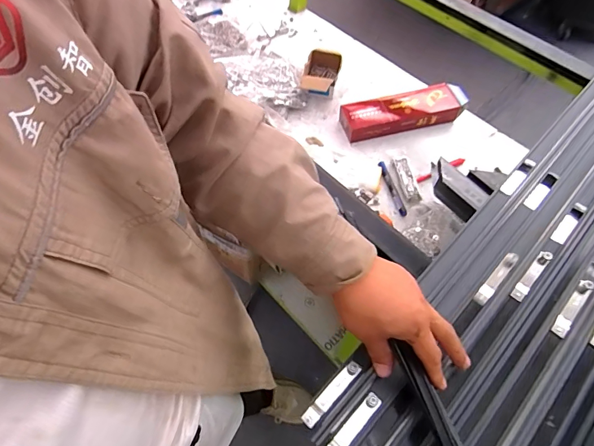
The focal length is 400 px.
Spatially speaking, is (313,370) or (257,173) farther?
(313,370)

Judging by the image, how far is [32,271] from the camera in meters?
0.187

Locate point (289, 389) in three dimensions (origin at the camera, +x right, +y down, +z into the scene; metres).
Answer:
(-0.023, 0.493, 1.183)

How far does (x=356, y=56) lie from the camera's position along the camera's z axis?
114.5 cm

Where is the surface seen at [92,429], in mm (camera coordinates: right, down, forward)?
(-126, 127, 245)

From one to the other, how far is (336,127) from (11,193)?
89.1 centimetres

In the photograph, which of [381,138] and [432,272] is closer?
[432,272]

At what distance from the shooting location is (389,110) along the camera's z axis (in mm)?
1012

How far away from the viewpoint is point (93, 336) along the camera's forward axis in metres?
0.227

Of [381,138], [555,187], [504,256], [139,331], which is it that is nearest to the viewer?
[139,331]

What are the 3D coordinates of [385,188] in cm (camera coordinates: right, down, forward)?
(19.8, -7.7, 89.6)

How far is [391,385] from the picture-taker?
437 mm

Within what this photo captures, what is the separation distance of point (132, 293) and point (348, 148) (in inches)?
30.94

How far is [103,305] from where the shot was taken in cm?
22.5

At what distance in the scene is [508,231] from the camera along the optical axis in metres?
0.536

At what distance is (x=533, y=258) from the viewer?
51.2 cm

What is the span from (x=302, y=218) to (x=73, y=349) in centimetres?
20.2

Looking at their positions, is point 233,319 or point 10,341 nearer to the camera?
point 10,341

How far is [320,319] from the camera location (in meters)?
1.215

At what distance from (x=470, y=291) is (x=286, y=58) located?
0.889m

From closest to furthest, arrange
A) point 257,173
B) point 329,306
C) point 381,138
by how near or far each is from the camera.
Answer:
point 257,173, point 381,138, point 329,306

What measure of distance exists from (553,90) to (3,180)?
222.0 cm

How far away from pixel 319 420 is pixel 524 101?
6.769ft
